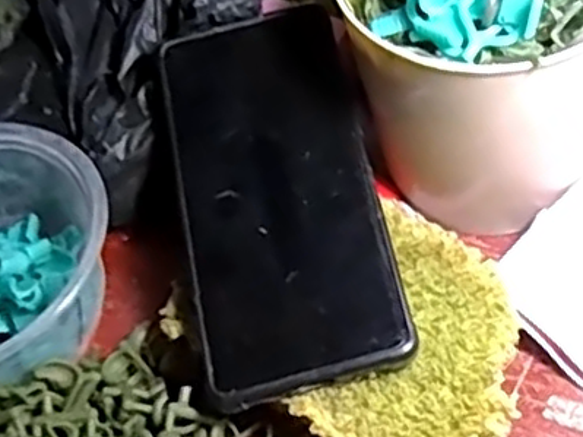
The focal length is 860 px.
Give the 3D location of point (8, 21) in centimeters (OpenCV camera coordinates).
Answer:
(-13.6, -9.7, 43.5)

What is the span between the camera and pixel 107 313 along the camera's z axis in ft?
1.294

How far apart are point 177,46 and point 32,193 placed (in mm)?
100

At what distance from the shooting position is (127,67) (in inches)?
15.97

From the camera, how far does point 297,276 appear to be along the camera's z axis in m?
0.323

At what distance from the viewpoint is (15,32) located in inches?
17.41

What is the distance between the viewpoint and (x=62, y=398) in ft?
1.063

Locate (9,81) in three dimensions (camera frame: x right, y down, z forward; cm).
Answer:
(-13.4, -6.7, 43.2)

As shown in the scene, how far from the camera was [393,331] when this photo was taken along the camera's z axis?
0.307 m

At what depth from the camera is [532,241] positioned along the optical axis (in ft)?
1.147

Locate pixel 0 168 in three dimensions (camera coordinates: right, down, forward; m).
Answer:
(-0.123, -0.022, 0.389)

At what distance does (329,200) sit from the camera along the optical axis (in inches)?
13.10

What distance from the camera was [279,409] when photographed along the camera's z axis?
1.123 feet
